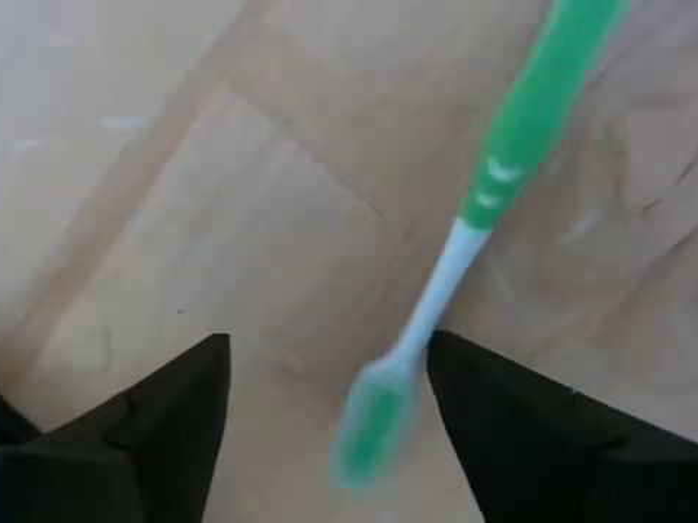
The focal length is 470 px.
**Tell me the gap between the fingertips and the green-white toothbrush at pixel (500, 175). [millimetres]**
My estimate: 55 mm.

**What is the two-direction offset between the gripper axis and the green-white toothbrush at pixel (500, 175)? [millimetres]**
It's 38 mm to the right and 39 mm up.

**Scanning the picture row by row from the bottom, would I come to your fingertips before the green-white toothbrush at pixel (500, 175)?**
Yes.

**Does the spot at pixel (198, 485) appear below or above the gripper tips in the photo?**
In the photo, the spot at pixel (198, 485) is below the gripper tips.

